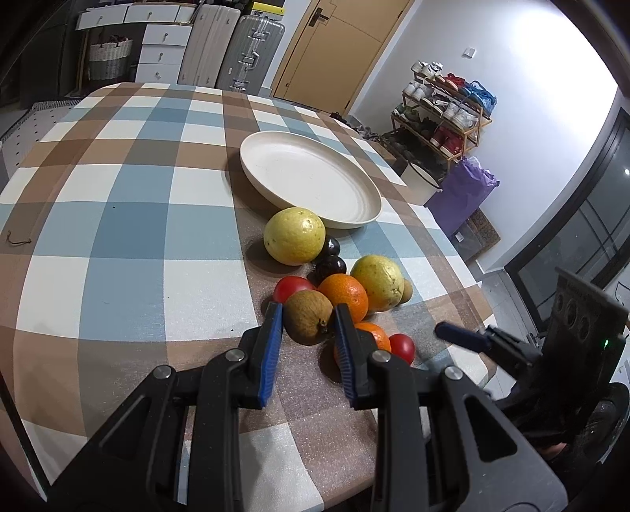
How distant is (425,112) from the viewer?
5.438 feet

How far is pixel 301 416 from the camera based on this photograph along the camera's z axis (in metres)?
0.139

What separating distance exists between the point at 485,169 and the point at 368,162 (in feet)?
4.825

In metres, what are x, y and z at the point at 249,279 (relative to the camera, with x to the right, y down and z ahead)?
(-0.050, 0.027, 0.199)

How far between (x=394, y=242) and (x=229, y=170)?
250mm

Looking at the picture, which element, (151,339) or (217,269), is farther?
(217,269)

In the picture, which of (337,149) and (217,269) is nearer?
(217,269)

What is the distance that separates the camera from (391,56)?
213.4 centimetres

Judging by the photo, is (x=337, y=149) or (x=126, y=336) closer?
(x=126, y=336)

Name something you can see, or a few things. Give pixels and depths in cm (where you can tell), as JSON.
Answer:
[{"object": "shoe rack", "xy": [441, 114], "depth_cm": 134.9}, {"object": "purple bag", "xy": [465, 193], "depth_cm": 128.3}, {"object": "short string", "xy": [19, 243]}, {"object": "empty cream plate", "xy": [311, 183], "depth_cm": 33.6}, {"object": "brown round fruit", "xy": [308, 322], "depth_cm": 11.4}]

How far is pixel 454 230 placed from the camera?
1.473m

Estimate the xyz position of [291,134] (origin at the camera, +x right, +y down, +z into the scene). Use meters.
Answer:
(-0.029, -0.188, 0.372)

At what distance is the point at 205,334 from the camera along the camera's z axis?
5.92 inches

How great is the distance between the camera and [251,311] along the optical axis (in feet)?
0.594

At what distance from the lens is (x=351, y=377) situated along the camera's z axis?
0.231 ft

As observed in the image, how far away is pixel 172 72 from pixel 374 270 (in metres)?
2.003

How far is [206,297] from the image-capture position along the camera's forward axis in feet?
0.555

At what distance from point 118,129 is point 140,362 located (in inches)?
13.06
